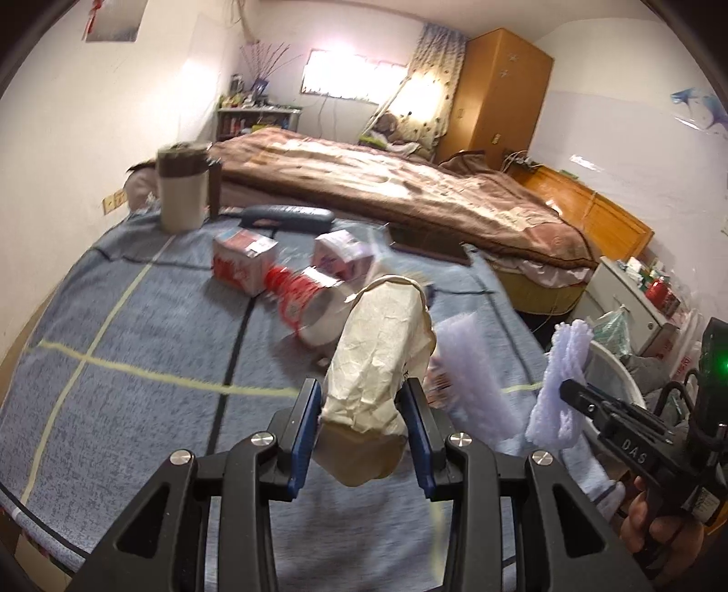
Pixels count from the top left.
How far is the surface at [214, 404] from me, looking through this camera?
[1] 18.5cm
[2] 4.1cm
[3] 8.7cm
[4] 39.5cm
1
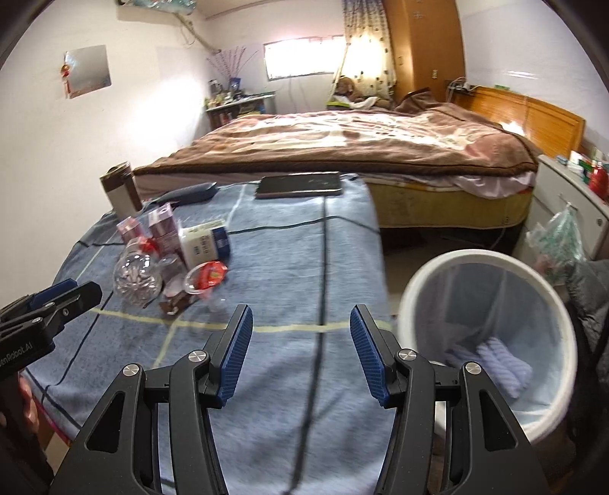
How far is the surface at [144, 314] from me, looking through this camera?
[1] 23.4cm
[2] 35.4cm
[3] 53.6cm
1
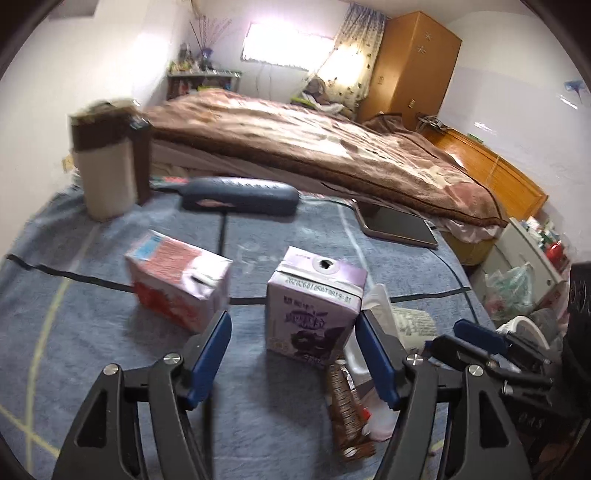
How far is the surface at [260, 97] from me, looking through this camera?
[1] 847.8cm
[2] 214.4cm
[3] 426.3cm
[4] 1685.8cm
2
